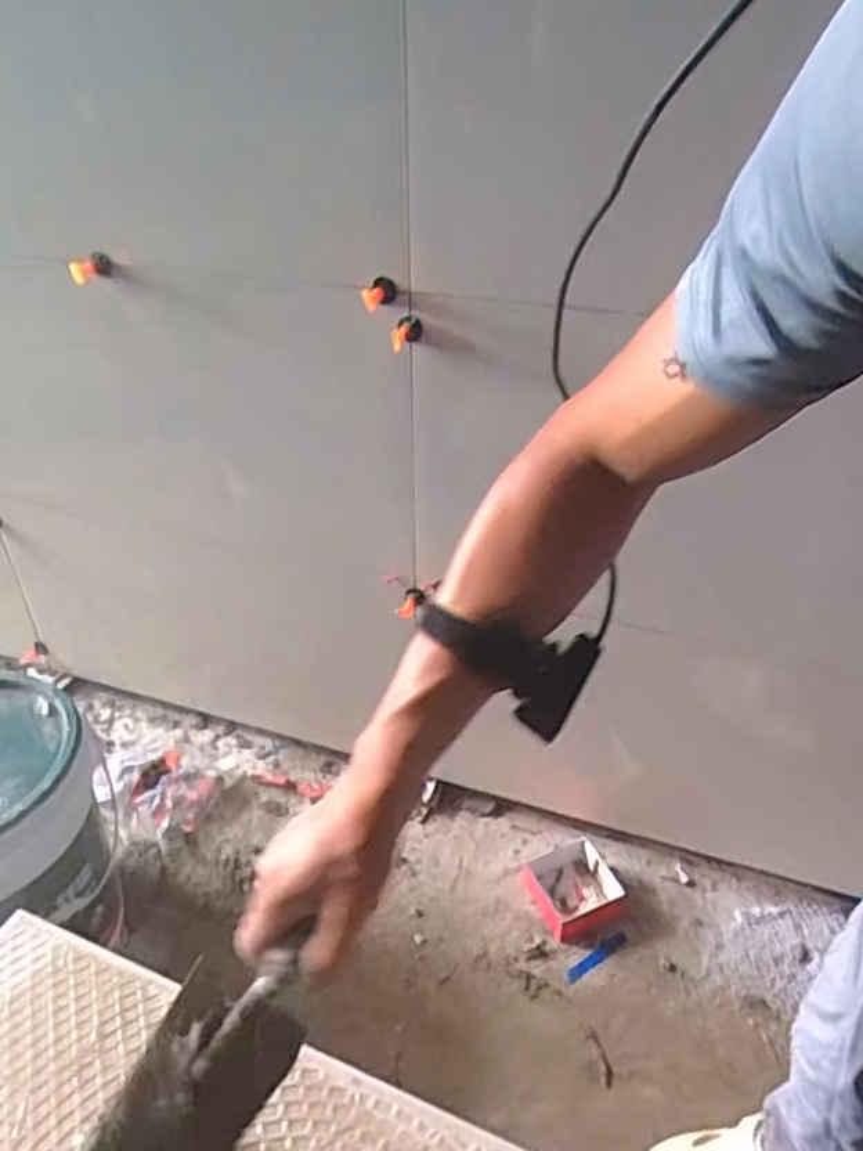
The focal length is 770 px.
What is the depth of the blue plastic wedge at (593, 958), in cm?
115.0
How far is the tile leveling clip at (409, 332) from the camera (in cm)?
90.8
